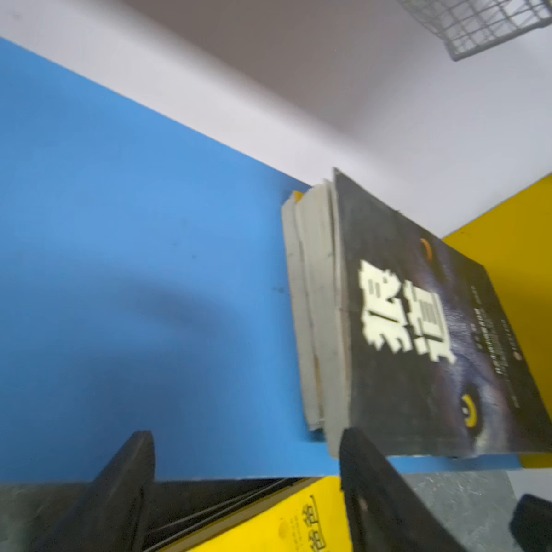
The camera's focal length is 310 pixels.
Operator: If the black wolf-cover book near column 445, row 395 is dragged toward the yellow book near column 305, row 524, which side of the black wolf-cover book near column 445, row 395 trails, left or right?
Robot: right
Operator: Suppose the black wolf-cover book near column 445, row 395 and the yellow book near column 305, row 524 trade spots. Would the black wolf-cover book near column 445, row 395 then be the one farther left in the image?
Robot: yes
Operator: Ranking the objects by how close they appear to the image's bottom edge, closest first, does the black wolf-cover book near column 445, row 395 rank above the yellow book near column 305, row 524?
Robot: no
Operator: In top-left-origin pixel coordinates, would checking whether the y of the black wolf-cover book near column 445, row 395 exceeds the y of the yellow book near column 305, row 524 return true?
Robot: no
